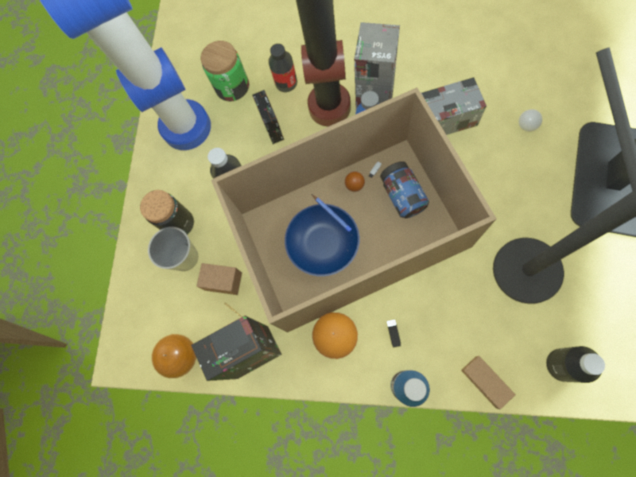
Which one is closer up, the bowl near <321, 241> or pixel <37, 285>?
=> the bowl near <321, 241>
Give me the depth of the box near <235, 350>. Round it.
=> 68 centimetres
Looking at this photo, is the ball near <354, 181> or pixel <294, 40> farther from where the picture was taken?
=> pixel <294, 40>
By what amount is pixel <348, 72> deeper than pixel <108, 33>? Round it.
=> 36 centimetres
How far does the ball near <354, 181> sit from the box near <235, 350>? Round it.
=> 39 centimetres
